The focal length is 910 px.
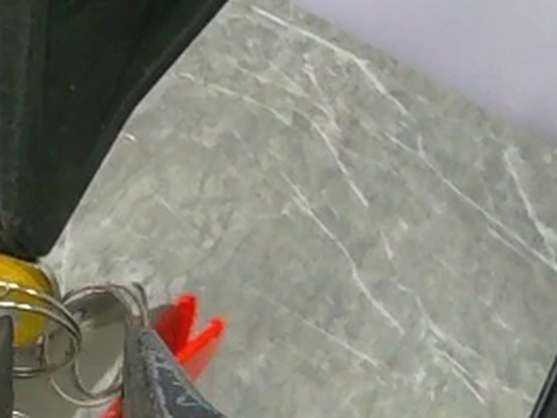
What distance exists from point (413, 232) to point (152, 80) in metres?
0.464

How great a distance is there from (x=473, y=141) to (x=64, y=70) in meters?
0.604

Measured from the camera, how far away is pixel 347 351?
1.637ft

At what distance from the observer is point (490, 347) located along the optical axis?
54.3 cm

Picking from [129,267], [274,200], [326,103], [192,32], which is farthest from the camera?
[326,103]

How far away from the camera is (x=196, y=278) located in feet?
1.636

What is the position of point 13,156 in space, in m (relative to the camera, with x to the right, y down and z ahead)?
(-0.037, -0.007, 0.123)

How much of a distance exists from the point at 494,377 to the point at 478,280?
0.249 ft

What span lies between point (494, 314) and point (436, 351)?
0.201ft

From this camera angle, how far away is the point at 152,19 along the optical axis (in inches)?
5.67

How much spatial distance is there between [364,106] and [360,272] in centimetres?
17.8

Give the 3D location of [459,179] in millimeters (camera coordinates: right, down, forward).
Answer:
(120, -20, 662)

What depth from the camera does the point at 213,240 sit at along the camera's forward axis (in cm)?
52.6

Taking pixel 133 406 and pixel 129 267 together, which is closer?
pixel 133 406

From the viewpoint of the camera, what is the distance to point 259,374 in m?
0.464

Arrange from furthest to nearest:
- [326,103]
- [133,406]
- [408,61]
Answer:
[408,61]
[326,103]
[133,406]

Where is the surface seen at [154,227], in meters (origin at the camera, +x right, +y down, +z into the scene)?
(-0.072, 0.011, 0.517)

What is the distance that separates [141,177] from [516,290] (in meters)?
0.239

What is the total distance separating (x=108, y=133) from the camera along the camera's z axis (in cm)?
14.0

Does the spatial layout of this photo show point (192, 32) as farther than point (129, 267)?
No

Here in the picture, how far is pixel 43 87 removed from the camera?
121 mm

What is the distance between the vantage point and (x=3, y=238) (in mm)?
129

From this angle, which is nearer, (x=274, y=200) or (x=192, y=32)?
(x=192, y=32)
